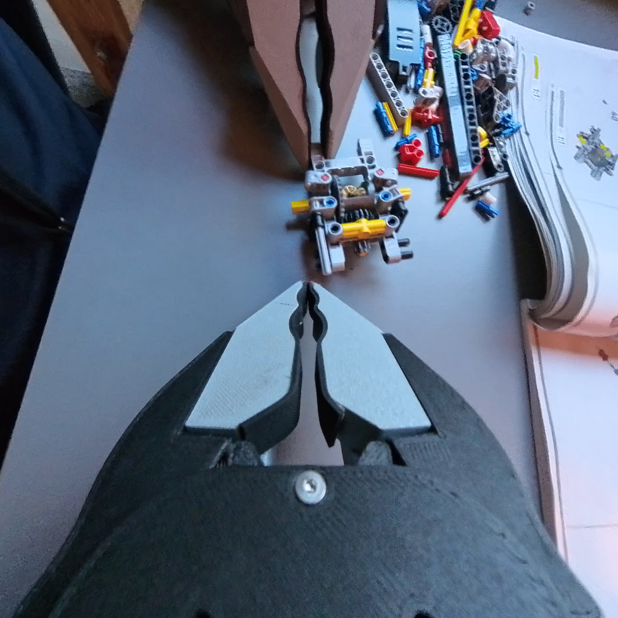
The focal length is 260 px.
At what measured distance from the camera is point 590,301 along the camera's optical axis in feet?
0.485

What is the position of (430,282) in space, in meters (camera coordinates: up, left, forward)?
(0.018, -0.082, 0.175)

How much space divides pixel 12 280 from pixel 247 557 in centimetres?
18.6

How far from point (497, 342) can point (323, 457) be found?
0.137 metres

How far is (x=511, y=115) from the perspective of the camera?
200 mm

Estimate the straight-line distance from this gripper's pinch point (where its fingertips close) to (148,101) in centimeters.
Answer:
15.5

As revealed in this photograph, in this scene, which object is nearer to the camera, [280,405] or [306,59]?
[280,405]

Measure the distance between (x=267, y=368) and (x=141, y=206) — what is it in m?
0.137

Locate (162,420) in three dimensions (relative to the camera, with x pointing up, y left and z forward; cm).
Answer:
(-2.8, 3.7, 6.5)

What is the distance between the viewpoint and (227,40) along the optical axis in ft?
0.593

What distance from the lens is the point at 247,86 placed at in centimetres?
17.7

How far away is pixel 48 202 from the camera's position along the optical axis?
14.8cm

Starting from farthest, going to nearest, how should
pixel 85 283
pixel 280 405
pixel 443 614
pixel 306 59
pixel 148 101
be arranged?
1. pixel 306 59
2. pixel 148 101
3. pixel 85 283
4. pixel 280 405
5. pixel 443 614

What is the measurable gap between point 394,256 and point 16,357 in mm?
222

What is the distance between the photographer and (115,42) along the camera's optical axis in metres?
0.698

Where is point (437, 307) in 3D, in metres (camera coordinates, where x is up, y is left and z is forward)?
(0.001, -0.086, 0.173)

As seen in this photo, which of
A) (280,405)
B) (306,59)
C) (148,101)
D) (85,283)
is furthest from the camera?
(306,59)

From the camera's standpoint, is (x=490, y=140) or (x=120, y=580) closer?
(x=120, y=580)

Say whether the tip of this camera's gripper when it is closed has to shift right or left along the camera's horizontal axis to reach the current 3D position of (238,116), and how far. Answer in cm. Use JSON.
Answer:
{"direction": "left", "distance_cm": 4.7}

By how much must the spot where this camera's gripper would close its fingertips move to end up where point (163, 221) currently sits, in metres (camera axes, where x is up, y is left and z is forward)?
(0.038, 0.086, 0.001)

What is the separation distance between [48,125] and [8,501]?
20.6cm

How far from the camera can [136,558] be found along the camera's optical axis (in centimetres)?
4.1

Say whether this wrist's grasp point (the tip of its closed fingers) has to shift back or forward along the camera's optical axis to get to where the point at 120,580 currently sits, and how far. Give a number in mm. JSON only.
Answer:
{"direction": "back", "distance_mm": 114}

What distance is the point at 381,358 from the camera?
0.085 m

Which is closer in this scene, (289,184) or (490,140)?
(289,184)

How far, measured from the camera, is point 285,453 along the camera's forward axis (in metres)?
0.143

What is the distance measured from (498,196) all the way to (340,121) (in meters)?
0.135
